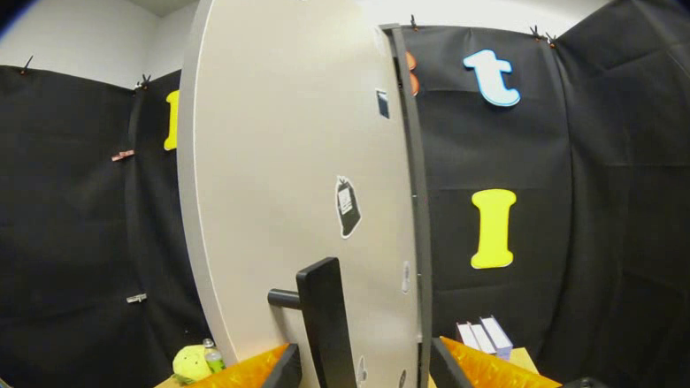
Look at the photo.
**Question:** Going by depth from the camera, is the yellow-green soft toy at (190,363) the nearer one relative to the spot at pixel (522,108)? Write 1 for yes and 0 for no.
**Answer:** 1

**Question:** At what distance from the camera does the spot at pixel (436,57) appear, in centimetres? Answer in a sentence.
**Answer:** The depth of the spot at pixel (436,57) is 93 cm.

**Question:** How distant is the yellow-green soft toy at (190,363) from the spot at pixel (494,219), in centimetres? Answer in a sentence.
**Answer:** From the spot at pixel (494,219) to the yellow-green soft toy at (190,363) it is 109 cm.

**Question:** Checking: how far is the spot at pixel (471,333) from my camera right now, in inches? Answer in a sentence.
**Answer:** Measured from the camera, the spot at pixel (471,333) is 21 in away.

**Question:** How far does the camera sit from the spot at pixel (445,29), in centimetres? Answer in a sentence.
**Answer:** In this image, the depth of the spot at pixel (445,29) is roughly 93 cm.

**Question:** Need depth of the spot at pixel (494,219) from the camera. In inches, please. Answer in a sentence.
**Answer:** The spot at pixel (494,219) is at a depth of 34 in.

